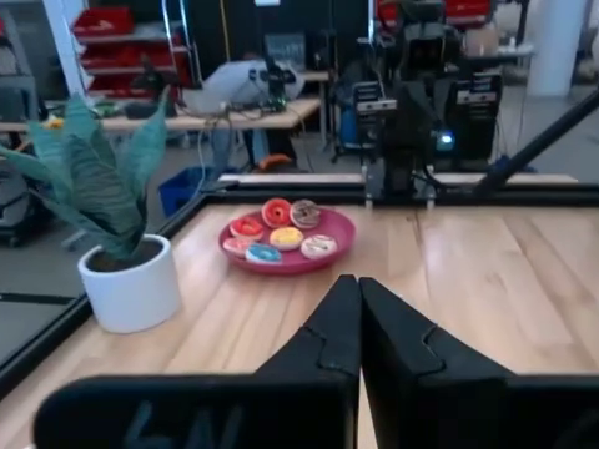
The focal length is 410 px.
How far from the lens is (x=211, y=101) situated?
2145 millimetres

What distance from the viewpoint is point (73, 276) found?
2.22 m

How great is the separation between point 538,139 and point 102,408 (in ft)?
2.47

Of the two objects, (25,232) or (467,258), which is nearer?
(467,258)

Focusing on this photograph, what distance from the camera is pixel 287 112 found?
6.638 feet

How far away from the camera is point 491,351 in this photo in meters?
0.38

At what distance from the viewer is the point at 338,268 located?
1.748ft

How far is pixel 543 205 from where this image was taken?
0.67 metres

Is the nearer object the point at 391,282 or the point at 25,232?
the point at 391,282

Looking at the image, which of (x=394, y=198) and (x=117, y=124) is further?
(x=117, y=124)

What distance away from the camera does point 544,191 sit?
0.69m

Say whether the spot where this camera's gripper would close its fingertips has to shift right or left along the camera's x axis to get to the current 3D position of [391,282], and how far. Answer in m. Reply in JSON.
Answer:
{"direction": "right", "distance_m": 0.097}

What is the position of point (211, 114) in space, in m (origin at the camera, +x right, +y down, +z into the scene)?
(-0.446, -0.564, 2.097)

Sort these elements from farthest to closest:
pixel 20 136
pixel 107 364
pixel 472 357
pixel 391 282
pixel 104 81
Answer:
pixel 104 81
pixel 20 136
pixel 391 282
pixel 107 364
pixel 472 357

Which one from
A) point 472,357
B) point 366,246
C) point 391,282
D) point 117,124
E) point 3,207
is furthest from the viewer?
point 3,207

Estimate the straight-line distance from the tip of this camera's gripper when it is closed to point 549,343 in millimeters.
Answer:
365

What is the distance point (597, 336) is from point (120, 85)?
13.507 feet

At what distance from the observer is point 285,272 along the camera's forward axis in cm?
51.8

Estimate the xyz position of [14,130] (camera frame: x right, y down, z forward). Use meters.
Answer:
(-1.537, -0.509, 2.258)

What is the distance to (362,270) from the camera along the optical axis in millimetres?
525

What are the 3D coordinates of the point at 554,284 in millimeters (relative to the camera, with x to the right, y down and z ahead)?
(304, 72, 461)

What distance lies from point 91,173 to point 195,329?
0.19m

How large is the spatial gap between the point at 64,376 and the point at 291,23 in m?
3.63

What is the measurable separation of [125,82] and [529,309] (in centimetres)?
402.2

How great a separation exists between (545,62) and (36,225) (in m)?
4.42

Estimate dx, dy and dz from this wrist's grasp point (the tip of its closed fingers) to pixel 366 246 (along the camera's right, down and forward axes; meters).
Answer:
(0.081, 0.011, 0.473)

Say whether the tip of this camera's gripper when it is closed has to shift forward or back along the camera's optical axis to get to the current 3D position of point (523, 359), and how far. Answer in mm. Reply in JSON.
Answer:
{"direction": "forward", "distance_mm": 251}
